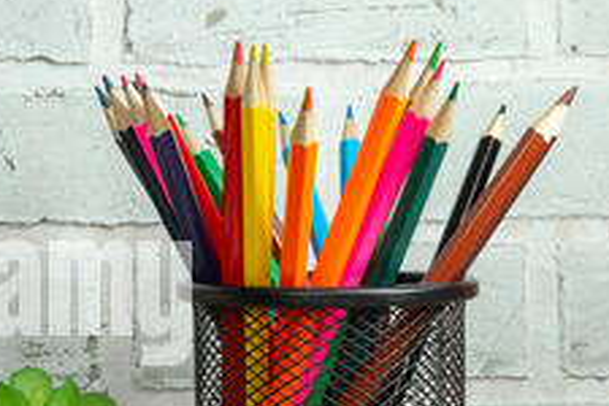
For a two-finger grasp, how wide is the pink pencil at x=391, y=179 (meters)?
0.007 meters
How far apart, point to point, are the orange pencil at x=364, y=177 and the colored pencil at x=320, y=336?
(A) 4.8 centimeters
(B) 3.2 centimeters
(A) 4.8 centimeters
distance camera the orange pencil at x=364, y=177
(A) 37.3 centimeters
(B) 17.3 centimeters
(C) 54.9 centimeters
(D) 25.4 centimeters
(C) 54.9 centimeters
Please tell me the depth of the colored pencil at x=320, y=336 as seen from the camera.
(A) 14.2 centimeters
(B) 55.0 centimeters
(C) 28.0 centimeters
(B) 55.0 centimeters
